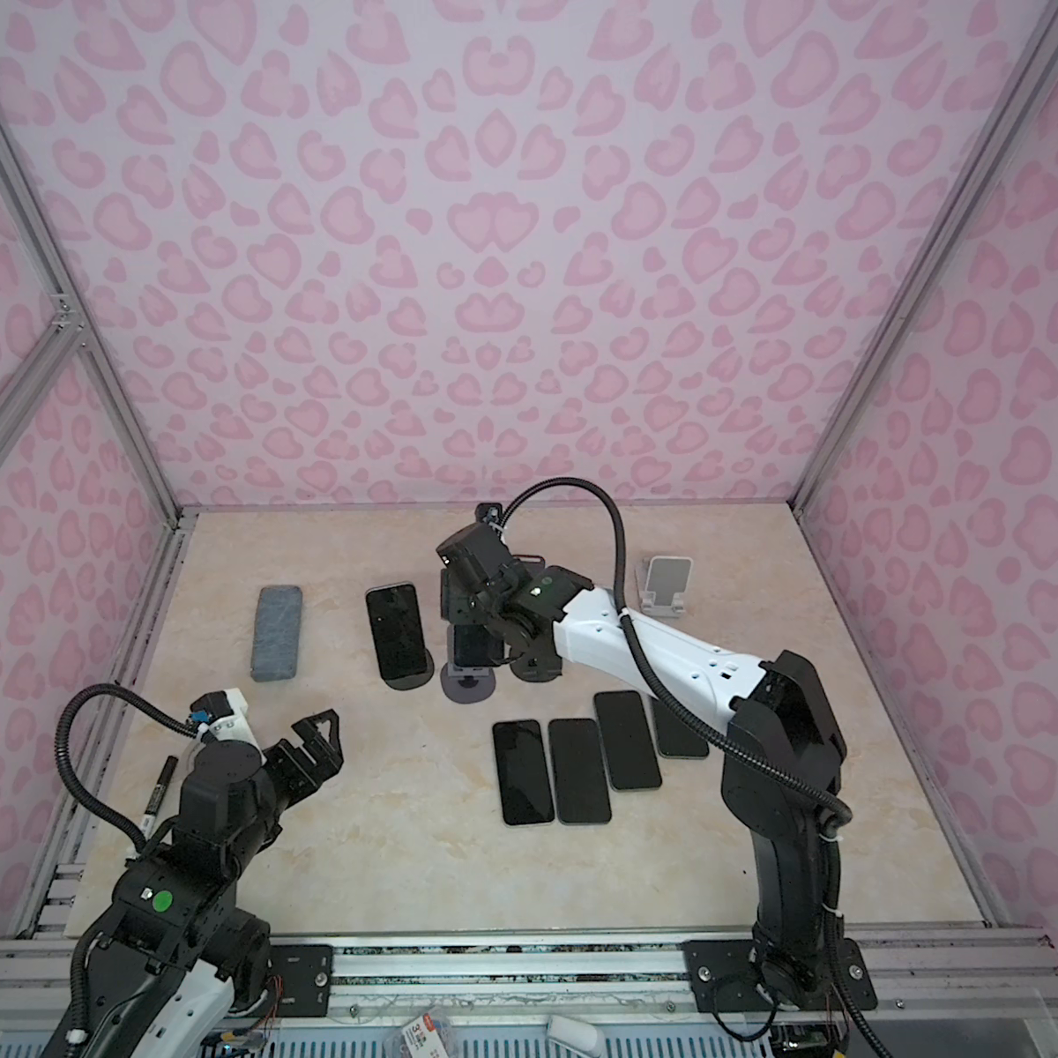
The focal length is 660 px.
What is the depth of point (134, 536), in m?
1.15
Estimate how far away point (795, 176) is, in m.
0.85
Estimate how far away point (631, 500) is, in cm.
126.7
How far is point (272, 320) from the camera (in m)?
0.98
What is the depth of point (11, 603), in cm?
84.8
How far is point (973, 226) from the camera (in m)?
0.85
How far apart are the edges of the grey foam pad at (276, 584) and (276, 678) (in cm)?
16.0
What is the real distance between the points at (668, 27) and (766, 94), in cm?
14.4
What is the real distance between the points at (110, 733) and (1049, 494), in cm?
125.7
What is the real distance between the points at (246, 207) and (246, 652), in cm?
62.4
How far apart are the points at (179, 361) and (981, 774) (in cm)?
128.2
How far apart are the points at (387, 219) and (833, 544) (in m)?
0.94
